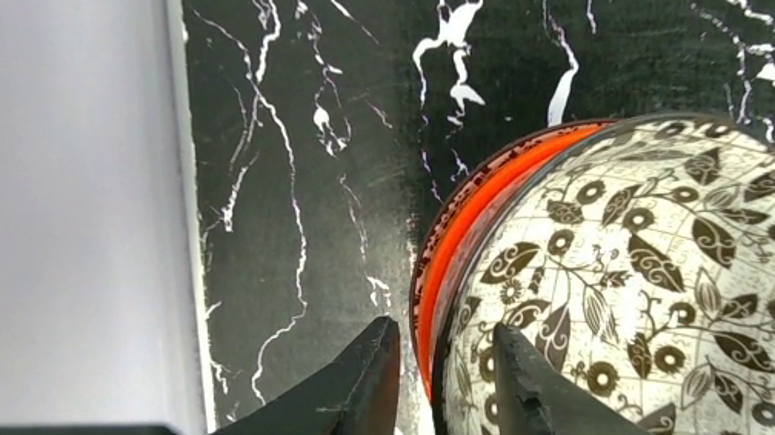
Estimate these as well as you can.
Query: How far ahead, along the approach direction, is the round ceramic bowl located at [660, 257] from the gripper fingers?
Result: 3.1 cm
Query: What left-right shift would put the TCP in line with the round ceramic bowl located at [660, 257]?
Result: right: 6.1 cm
